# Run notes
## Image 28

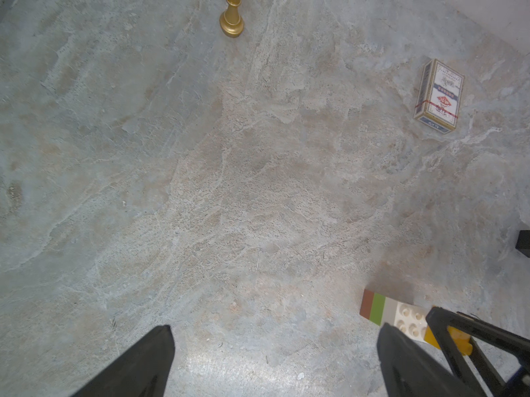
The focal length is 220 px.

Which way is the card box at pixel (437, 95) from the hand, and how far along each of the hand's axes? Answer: 23.1 centimetres to the right, then 8.0 centimetres up, then 28.6 centimetres forward.
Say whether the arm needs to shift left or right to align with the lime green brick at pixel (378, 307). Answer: Right.
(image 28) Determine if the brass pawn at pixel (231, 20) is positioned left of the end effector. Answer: Yes.
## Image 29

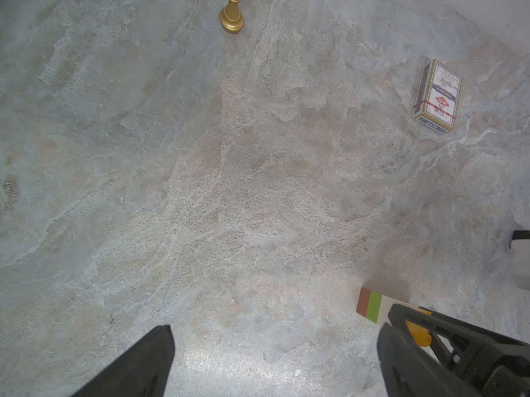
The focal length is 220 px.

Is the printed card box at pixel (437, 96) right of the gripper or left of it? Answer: Right.
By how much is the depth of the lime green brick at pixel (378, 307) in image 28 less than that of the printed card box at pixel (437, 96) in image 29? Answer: 6.7 centimetres.
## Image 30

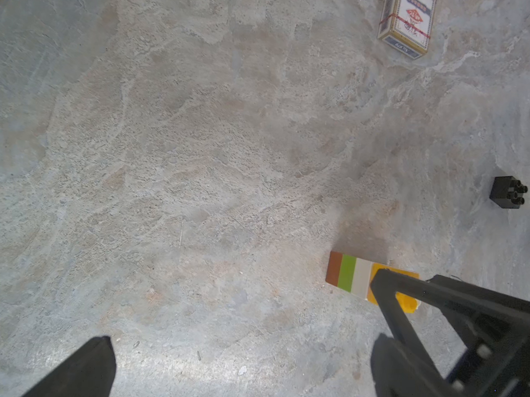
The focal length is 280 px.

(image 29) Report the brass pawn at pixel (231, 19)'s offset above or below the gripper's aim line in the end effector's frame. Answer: 15.6 centimetres up.
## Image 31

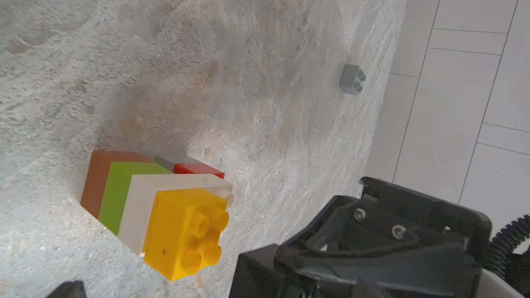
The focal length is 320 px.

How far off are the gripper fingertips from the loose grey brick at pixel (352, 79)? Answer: Approx. 39.3 centimetres.
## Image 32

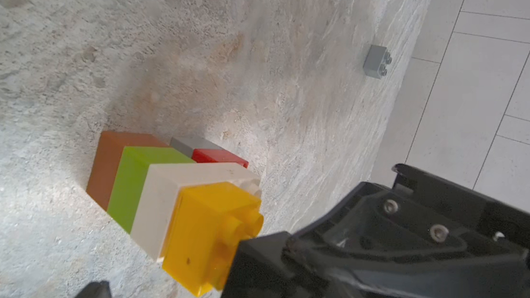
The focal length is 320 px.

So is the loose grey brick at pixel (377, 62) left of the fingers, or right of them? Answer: Right.
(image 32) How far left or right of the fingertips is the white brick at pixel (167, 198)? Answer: 2.0 centimetres to the left.
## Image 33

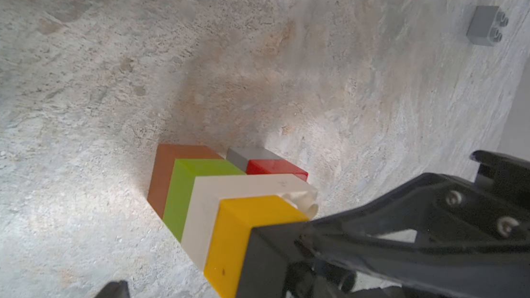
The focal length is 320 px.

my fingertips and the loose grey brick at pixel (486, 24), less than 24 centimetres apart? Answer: No.
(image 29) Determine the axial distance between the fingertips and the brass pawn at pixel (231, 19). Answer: Approx. 26.3 centimetres.
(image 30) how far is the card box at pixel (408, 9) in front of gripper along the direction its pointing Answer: Approx. 29.5 centimetres.
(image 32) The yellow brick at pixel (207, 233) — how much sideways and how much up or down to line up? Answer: 0.4 centimetres to the left, then 0.2 centimetres up.
